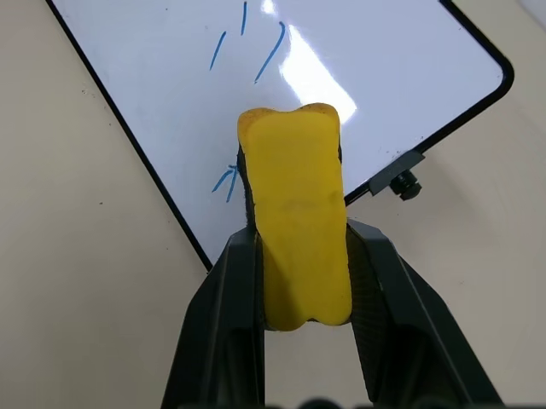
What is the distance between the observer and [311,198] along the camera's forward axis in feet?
0.285

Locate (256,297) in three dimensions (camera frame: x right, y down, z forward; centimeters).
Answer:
(-0.2, 1.9, 6.7)

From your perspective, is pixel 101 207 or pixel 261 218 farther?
pixel 101 207

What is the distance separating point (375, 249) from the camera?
7.5 centimetres

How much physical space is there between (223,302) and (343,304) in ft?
0.110

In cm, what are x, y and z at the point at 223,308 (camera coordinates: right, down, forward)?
(-0.9, 2.0, 6.5)

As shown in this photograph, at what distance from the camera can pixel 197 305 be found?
66 millimetres

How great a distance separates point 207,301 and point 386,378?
40 millimetres

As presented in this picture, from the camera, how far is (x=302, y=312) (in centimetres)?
8.4

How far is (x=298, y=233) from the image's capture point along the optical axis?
0.280 ft

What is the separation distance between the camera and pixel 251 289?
0.067 m

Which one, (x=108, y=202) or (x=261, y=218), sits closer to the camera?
(x=261, y=218)

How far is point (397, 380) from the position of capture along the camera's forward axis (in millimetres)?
67

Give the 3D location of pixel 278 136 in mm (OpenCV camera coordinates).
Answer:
(3, -19, 94)

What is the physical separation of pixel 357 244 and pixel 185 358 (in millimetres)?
46

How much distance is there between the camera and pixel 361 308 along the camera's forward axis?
77 millimetres

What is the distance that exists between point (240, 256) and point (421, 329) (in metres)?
0.039

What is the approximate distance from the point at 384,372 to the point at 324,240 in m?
0.032

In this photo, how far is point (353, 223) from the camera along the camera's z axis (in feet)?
0.298

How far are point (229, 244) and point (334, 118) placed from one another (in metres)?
0.048
